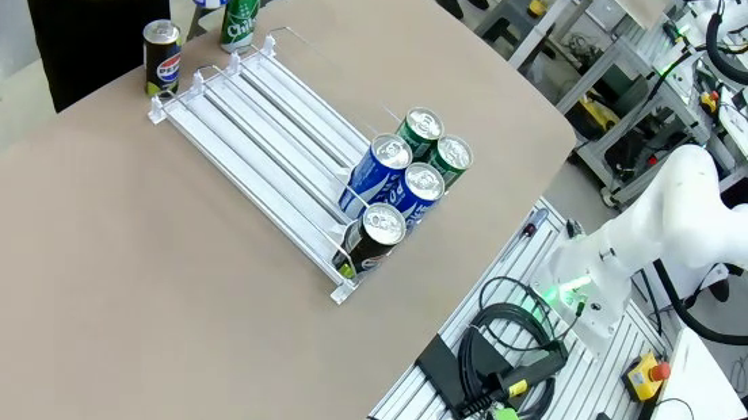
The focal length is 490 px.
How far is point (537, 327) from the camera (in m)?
0.87
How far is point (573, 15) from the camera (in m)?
2.37
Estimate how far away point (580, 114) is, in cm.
223.3
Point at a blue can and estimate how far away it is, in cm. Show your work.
Location: (388, 156)
Edges: (357, 164), (391, 188)
Size in the image = √((391 - 357)² + (188 - 164)²) = 42 px
Physical size ≈ 4.9 cm
Depth = focal length × physical size / size in the image = 490 × 4.9 / 42 = 57.2 cm
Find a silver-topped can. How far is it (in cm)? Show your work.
Location: (420, 129)
Edges: (404, 121), (435, 143)
Size in the image = √((435 - 404)² + (143 - 121)²) = 38 px
Physical size ≈ 4.7 cm
Depth = focal length × physical size / size in the image = 490 × 4.7 / 38 = 60.6 cm
